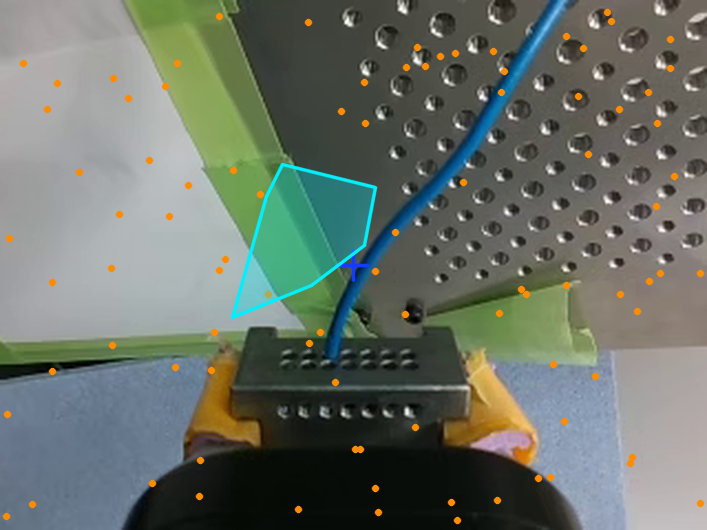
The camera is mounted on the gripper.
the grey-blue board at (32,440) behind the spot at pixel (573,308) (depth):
17.9 cm
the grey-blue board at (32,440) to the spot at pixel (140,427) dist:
9.7 cm
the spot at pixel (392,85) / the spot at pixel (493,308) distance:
13.8 cm
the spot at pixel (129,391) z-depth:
48.2 cm
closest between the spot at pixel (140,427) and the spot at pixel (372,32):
The spot at pixel (372,32)
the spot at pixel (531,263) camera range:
32.0 cm
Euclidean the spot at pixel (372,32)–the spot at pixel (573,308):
17.7 cm
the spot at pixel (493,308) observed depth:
34.5 cm
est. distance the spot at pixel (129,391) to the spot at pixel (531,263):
31.1 cm
